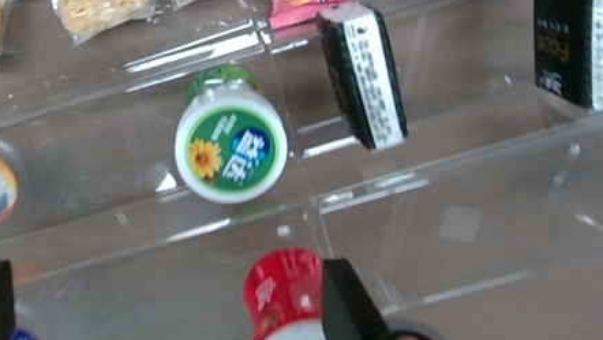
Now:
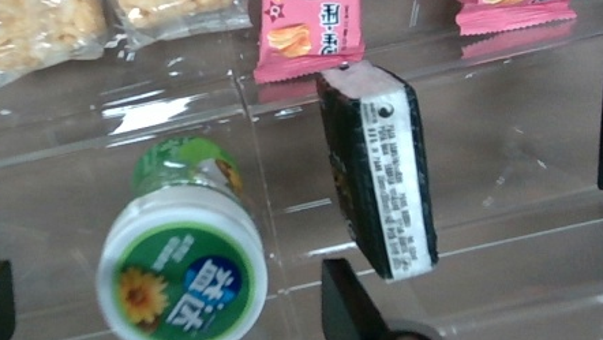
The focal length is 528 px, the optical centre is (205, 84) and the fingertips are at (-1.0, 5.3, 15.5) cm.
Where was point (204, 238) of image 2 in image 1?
[243, 116]
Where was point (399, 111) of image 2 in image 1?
[371, 28]
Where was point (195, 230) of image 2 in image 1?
[237, 111]
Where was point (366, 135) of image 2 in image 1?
[349, 47]
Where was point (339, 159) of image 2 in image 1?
[333, 69]
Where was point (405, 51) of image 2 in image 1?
out of view
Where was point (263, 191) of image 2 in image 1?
[283, 106]
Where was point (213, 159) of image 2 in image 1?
[244, 79]
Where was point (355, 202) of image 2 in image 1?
[347, 98]
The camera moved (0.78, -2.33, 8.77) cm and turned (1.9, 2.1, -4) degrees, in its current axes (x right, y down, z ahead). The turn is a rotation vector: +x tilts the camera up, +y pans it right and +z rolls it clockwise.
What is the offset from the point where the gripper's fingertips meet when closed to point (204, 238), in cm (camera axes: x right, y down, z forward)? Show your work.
Match in image 1: (243, 116)
Lens distortion: small
Corrected for the turn = (243, 116) rotated by (-1.9, -2.1, 4) degrees = (221, 135)
Disparity in y = 135 - 238 = -103 px
Pixels from centre = 135 - 84 = 51 px
Depth = (focal length × move down - pixels from centre × move ahead) / disparity = (528 × (-2.33) - 51 × 8.77) / (-103) = (-1230.24 - 447.27) / (-103) = -1677.51 / (-103) = 16.3 cm
Right of the camera = (x - centre x) × depth / focal length = (204 - 205) × 16.3 / 528 = 0.0 cm
Down from the camera = (y - centre y) × depth / focal length = (238 - 84) × 16.3 / 528 = 4.8 cm
Offset = (right, down, depth) - fingertips = (0.0, 4.8, 16.3) - (-1.0, 5.3, 15.5) = (1.0, -0.5, 0.8) cm
Is that point where the fingertips would close? maybe
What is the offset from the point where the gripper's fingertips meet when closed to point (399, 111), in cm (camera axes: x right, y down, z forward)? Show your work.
Match in image 1: (371, 28)
Lens distortion: small
Corrected for the turn = (371, 28) rotated by (-1.9, -2.1, 4) degrees = (352, 57)
Disparity in y = 57 - 111 = -54 px
Pixels from centre = 57 - 84 = -27 px
Depth = (focal length × move down - pixels from centre × move ahead) / disparity = (528 × (-2.33) - (-27) × 8.77) / (-54) = (-1230.24 - (-236.79)) / (-54) = -993.45 / (-54) = 18.4 cm
Right of the camera = (x - centre x) × depth / focal length = (399 - 205) × 18.4 / 528 = 6.8 cm
Down from the camera = (y - centre y) × depth / focal length = (111 - 84) × 18.4 / 528 = 0.9 cm
Offset = (right, down, depth) - fingertips = (6.8, 0.9, 18.4) - (-1.0, 5.3, 15.5) = (7.8, -4.4, 2.9) cm
Is that point where the fingertips would close? no
